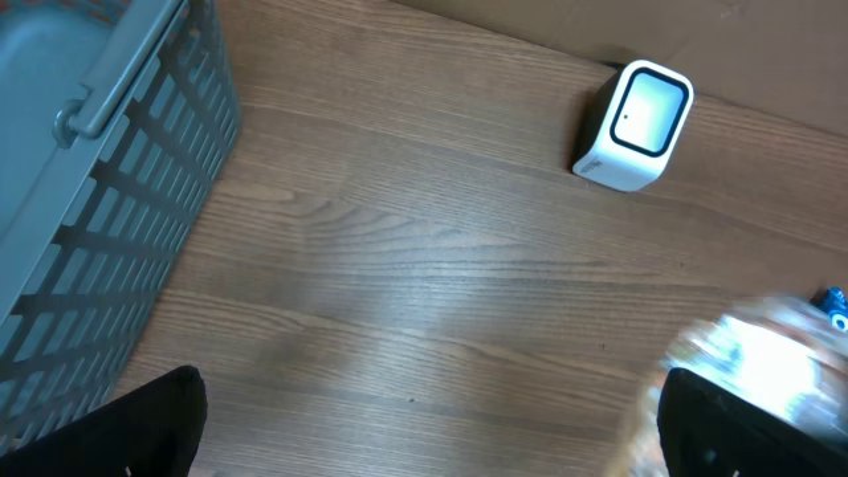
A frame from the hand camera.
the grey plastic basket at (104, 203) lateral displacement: 0.176 meters left
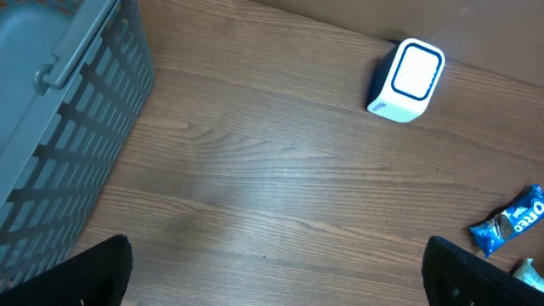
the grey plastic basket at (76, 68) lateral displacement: 0.137 meters left
